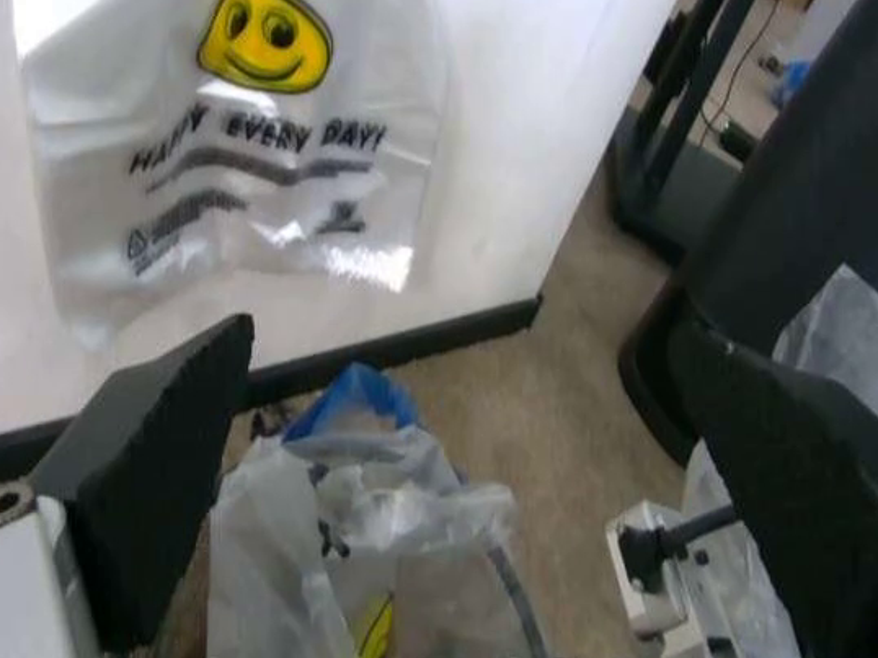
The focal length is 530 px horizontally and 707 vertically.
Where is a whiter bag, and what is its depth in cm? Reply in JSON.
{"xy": [239, 108], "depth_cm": 40.4}
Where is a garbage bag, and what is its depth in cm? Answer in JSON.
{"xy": [361, 565], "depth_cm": 32.3}
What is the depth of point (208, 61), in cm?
37.3
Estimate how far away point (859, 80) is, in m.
0.592
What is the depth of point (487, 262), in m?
0.726
